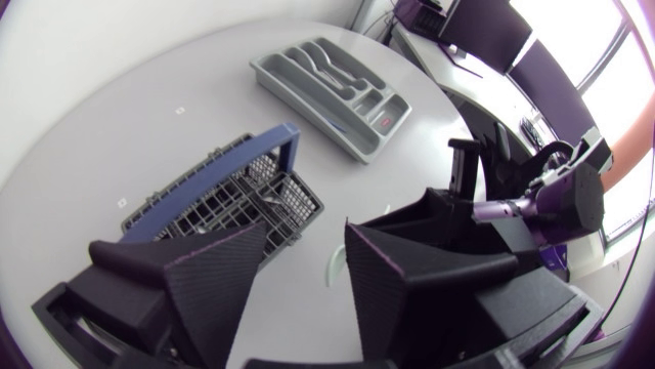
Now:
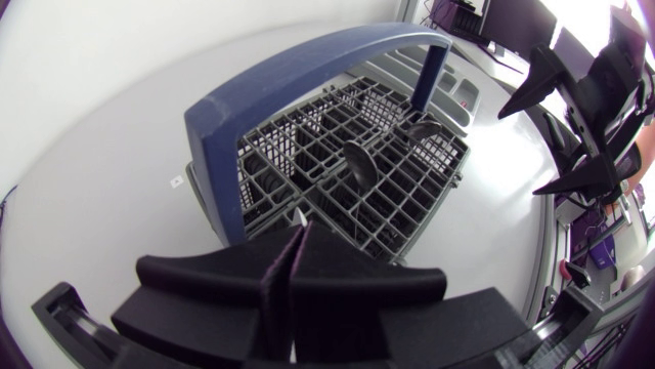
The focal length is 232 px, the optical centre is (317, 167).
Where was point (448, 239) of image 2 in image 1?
[323, 261]
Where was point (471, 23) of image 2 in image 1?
[434, 22]
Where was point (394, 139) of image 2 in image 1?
[248, 205]
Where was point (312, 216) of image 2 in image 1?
hidden
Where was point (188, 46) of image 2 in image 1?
[135, 56]
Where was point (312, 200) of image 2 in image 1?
hidden
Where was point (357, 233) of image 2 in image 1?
hidden
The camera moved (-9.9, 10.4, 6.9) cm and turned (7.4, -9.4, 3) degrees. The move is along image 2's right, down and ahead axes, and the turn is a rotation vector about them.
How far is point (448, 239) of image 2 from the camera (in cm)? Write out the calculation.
In image 1: (323, 261)
Lens distortion: too large to triangulate
Depth: about 26.4 cm
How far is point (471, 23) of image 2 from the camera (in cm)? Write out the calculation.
In image 1: (434, 22)
Lens distortion: too large to triangulate
Depth: about 94.5 cm
